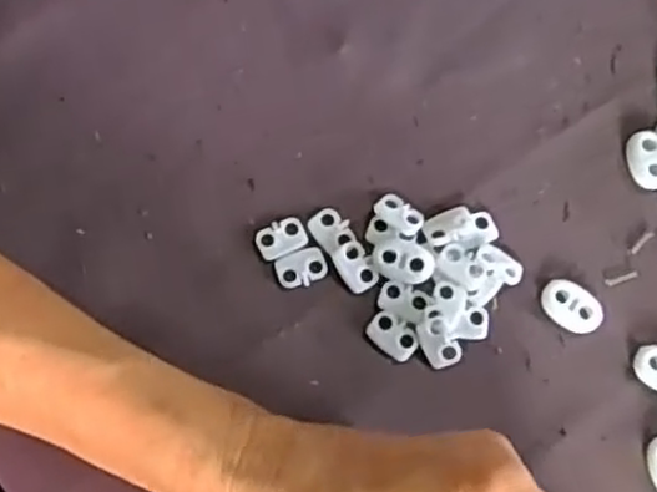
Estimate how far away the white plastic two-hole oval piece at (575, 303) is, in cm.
32.8
